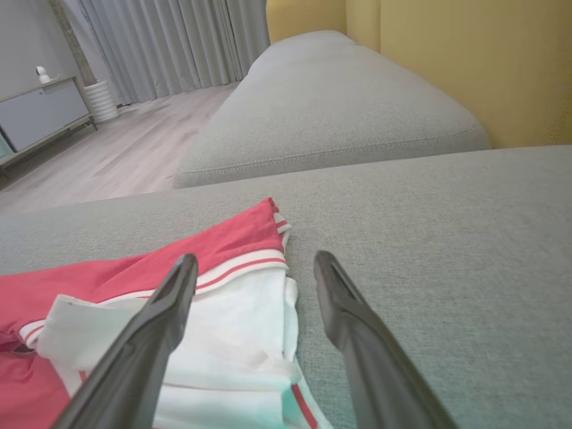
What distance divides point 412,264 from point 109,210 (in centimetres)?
33.8

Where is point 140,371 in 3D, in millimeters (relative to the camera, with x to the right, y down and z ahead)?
(-33, 36, 61)

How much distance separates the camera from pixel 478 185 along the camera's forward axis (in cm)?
27.0

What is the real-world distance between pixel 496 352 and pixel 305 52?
1.361m

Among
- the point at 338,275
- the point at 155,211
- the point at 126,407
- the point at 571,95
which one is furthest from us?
the point at 571,95

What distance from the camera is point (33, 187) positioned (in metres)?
1.654

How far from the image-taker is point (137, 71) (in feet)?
11.133

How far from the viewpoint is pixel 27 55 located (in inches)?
91.84

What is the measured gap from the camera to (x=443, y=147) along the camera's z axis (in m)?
0.479

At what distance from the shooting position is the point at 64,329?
126mm

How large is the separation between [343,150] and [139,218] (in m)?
0.327

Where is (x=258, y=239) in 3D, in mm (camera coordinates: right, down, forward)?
(-19, 18, 201)

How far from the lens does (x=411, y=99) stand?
1.858ft

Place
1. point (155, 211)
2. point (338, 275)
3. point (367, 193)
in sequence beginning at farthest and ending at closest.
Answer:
point (155, 211)
point (367, 193)
point (338, 275)

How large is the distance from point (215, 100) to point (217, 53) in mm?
919

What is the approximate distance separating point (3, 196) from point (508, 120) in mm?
2366

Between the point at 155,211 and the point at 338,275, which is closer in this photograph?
the point at 338,275

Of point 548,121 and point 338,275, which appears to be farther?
point 548,121

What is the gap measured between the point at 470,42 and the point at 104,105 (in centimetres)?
320.2

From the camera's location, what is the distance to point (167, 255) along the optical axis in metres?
0.197

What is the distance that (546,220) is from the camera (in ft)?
0.708

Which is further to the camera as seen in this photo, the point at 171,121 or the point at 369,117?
the point at 171,121

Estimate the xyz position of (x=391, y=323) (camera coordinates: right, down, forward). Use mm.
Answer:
(56, 58, 159)
